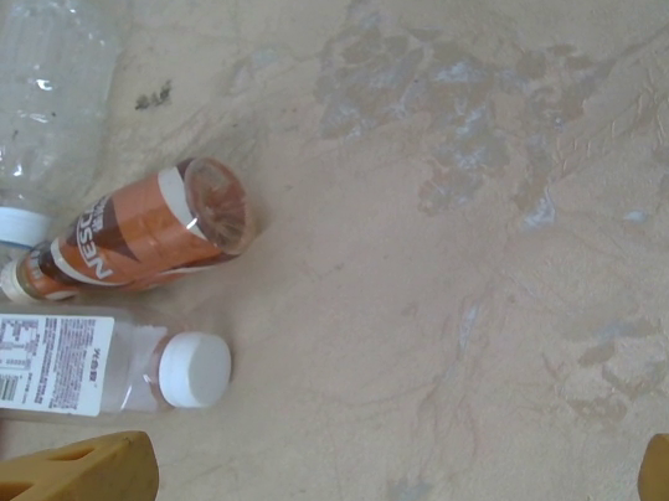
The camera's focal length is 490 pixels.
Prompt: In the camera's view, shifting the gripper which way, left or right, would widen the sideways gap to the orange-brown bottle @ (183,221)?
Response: right

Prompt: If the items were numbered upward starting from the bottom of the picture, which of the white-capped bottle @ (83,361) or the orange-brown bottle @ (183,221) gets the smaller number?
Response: the white-capped bottle

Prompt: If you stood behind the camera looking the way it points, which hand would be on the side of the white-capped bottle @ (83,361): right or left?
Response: left

